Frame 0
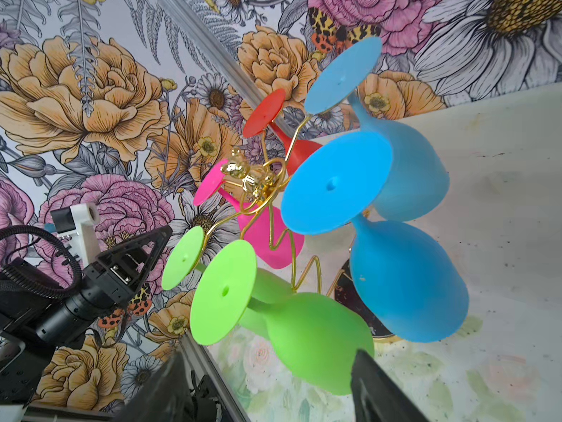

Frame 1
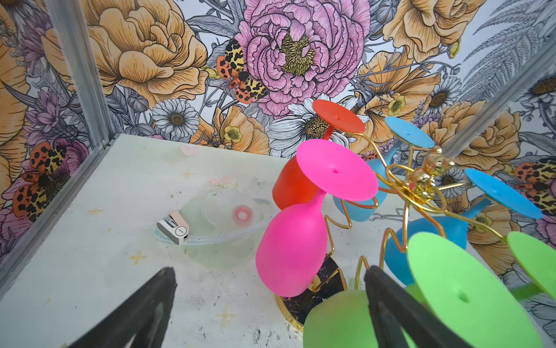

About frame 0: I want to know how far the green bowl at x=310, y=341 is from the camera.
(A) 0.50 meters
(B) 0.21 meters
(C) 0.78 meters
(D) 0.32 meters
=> (B) 0.21 meters
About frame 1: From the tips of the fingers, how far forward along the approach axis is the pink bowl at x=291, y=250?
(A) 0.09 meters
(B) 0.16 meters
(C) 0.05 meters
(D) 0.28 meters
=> (A) 0.09 meters
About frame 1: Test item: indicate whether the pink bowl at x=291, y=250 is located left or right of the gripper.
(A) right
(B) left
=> (A) right
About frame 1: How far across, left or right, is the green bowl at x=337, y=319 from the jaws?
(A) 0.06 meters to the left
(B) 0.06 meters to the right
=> (B) 0.06 meters to the right
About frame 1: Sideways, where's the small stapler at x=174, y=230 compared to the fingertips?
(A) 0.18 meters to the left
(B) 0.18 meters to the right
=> (A) 0.18 meters to the left
